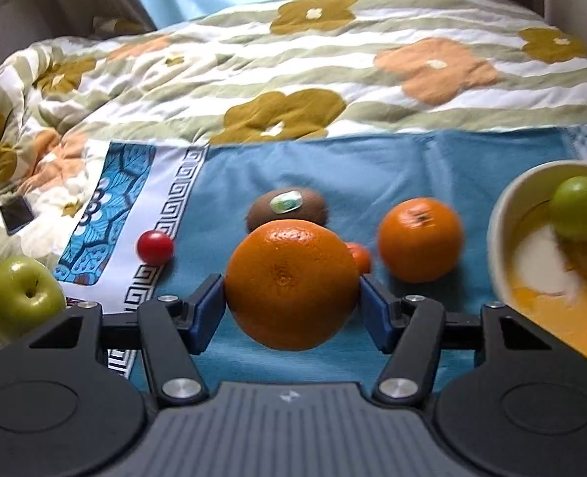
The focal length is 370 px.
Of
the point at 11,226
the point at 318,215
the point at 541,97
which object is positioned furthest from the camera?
the point at 11,226

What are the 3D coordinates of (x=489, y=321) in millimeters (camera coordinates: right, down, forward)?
(49, 22, 82)

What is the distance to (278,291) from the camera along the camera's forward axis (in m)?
0.122

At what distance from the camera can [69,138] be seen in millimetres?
867

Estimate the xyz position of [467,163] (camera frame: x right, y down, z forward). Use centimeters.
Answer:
(16.6, -6.8, 31.8)

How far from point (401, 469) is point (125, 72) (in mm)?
1184

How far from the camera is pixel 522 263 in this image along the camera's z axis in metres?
0.244

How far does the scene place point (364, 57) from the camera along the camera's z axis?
31.51 inches

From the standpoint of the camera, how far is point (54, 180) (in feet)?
2.518

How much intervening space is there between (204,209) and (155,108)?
660 mm

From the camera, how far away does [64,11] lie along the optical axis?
1232mm

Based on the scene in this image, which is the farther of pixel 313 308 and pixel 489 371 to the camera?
pixel 313 308

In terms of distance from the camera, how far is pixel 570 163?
251mm

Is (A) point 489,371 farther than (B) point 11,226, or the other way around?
(B) point 11,226

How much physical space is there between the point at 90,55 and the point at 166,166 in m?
1.073

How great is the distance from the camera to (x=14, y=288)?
0.146 meters

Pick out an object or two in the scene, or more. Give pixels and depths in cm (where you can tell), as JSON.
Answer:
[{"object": "small red fruit", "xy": [155, 246], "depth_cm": 30.0}, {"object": "flowered duvet", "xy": [333, 53], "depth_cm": 83.6}, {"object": "dark phone", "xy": [17, 214], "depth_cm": 71.2}, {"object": "pale bowl", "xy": [502, 226], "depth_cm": 23.8}, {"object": "small mandarin", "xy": [361, 257]}, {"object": "kiwi", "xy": [287, 206], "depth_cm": 28.0}]

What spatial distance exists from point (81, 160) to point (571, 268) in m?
0.966
